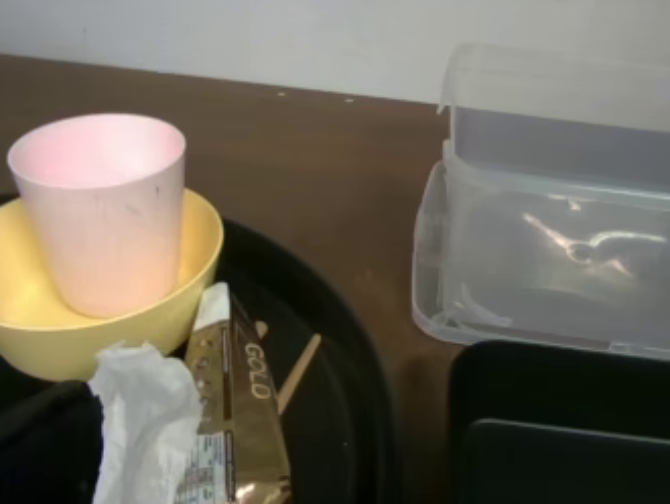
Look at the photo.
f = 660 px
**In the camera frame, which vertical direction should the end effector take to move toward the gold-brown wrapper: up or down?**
down

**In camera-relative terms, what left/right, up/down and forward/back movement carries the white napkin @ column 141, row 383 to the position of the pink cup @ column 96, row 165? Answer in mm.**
left: 68 mm; up: 76 mm; forward: 111 mm

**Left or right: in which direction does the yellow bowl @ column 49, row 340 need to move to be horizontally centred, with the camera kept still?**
right

